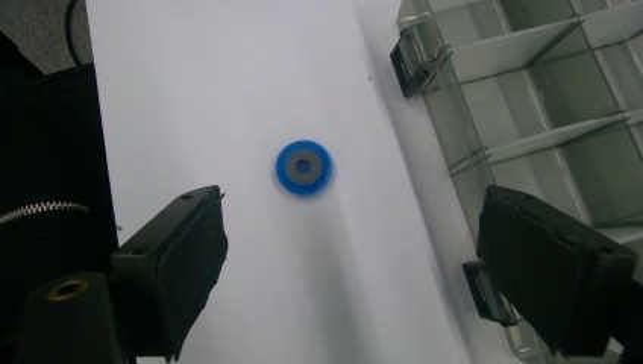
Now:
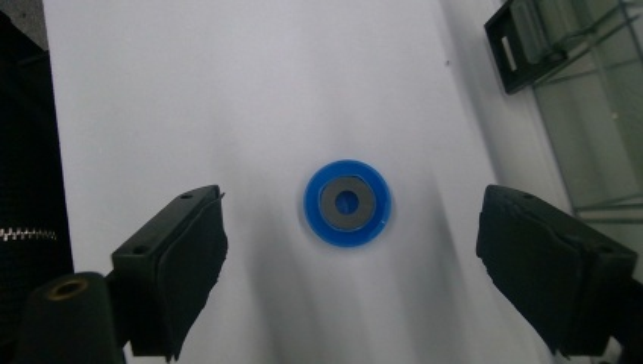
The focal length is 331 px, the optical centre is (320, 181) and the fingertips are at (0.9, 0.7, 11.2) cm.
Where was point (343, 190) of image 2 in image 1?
[300, 158]
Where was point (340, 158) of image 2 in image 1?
[299, 138]
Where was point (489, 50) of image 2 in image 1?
[393, 71]
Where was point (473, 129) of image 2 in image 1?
[386, 121]
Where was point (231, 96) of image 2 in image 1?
[226, 101]
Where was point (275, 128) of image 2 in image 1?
[255, 120]
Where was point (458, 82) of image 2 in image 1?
[376, 91]
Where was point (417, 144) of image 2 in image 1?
[350, 130]
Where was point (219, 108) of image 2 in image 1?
[218, 109]
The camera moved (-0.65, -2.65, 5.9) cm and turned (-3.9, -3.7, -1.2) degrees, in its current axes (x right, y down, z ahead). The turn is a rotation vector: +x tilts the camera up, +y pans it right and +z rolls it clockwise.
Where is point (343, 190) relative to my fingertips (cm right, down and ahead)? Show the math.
Match in image 1: (300, 158)
Lens distortion: small
With the camera's turn undone = (300, 158) rotated by (3.9, 3.7, 1.2) degrees = (322, 135)
Shift in y = 135 - 190 = -55 px
Pixels from centre = 135 - 181 = -46 px
Depth = (focal length * move down - pixels from centre * move ahead) / shift = (331 * (-2.65) - (-46) * 5.9) / (-55) = (-877.15 - (-271.4)) / (-55) = -605.75 / (-55) = 11.0 cm
Right of the camera = (x - centre x) * depth / focal length = (343 - 320) * 11.0 / 331 = 0.8 cm
Down from the camera = (y - centre y) * depth / focal length = (190 - 181) * 11.0 / 331 = 0.3 cm
From the fingertips = (right, down, depth) - fingertips = (0.8, 0.3, 11.0) - (0.9, 0.7, 11.2) = (-0.1, -0.4, -0.2) cm
Between the fingers? yes
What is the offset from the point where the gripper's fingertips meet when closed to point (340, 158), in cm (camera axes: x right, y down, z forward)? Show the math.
Match in image 1: (299, 138)
Lens distortion: small
With the camera's turn undone = (299, 138) rotated by (3.9, 3.7, 1.2) degrees = (321, 115)
Shift in y = 115 - 158 = -43 px
Pixels from centre = 115 - 181 = -66 px
Depth = (focal length * move down - pixels from centre * move ahead) / shift = (331 * (-2.65) - (-66) * 5.9) / (-43) = (-877.15 - (-389.4)) / (-43) = -487.75 / (-43) = 11.3 cm
Right of the camera = (x - centre x) * depth / focal length = (340 - 320) * 11.3 / 331 = 0.7 cm
Down from the camera = (y - centre y) * depth / focal length = (158 - 181) * 11.3 / 331 = -0.8 cm
From the fingertips = (right, down, depth) - fingertips = (0.7, -0.8, 11.3) - (0.9, 0.7, 11.2) = (-0.2, -1.5, 0.1) cm
Between the fingers? maybe
